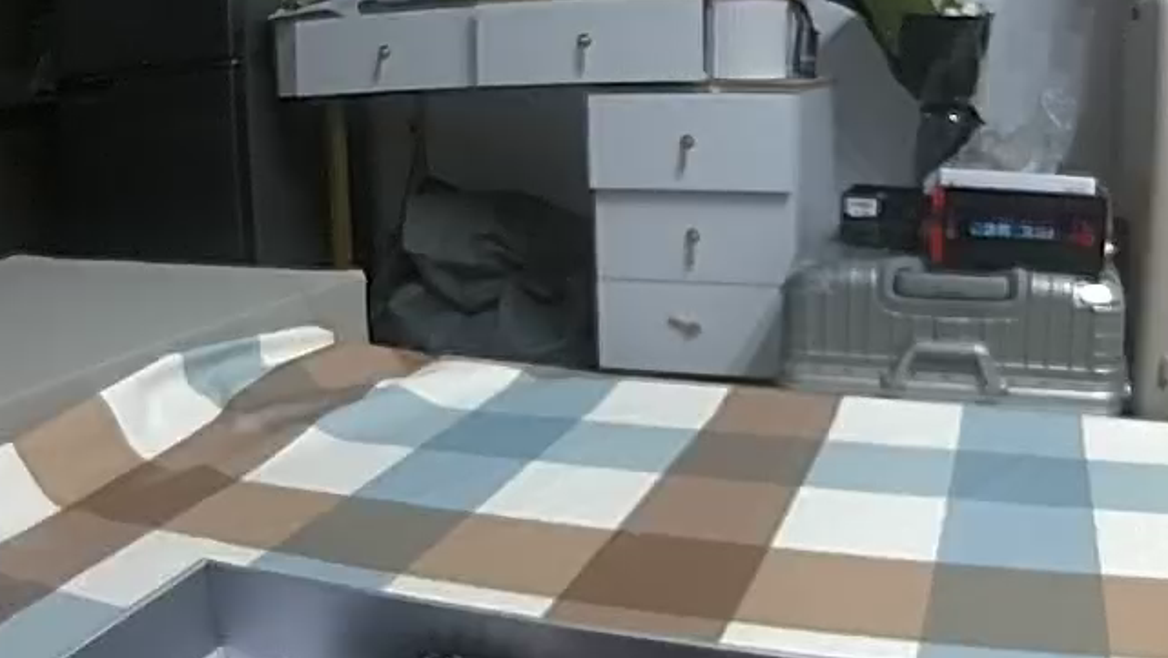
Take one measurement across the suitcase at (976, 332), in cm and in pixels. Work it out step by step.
True size ≈ 45.7 cm
Edge pixels: (786, 318), (1124, 343)
Size in pixels = √((1124 − 786)² + (343 − 318)²) = 339 px
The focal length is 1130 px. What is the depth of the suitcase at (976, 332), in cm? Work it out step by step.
Distance from the camera = focal length × true size ÷ size in pixels = 1130 × 45.7 ÷ 339 = 152.3 cm
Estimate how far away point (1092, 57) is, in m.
1.982
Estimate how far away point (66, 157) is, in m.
2.022
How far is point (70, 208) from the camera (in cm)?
205.7
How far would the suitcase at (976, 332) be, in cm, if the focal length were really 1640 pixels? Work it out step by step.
Distance from the camera = focal length × true size ÷ size in pixels = 1640 × 45.7 ÷ 339 = 221.1 cm
